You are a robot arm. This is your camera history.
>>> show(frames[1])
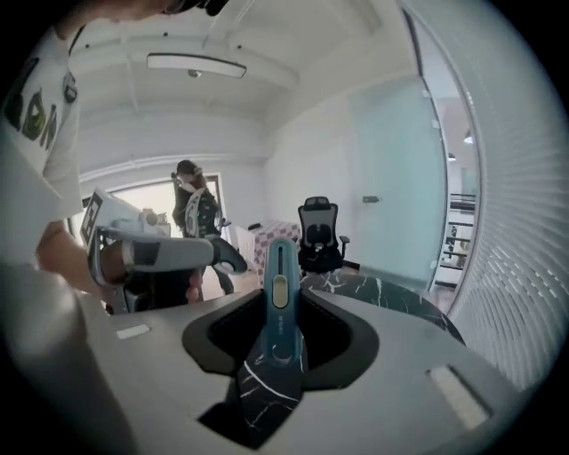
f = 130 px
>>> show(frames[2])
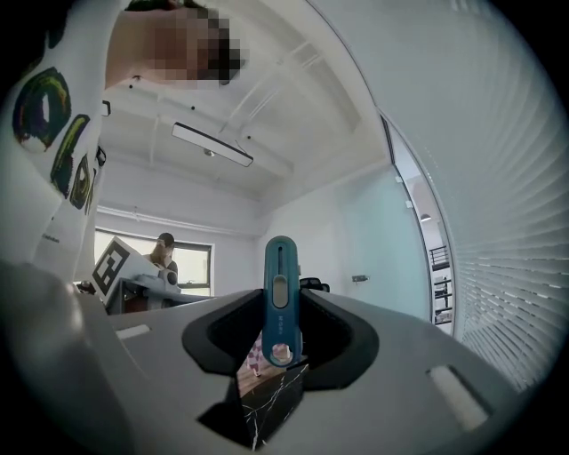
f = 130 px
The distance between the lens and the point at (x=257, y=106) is 1.37 m.
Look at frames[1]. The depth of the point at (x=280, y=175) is 2.63 m.
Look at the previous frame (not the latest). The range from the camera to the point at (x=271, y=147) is 2.67 m.
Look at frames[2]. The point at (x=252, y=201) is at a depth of 3.50 m.
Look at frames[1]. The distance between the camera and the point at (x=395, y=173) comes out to 1.15 m.
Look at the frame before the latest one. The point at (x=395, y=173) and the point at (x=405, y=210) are 0.43 m apart.
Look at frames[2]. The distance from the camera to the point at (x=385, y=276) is 1.33 m.
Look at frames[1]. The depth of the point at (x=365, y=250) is 1.60 m.
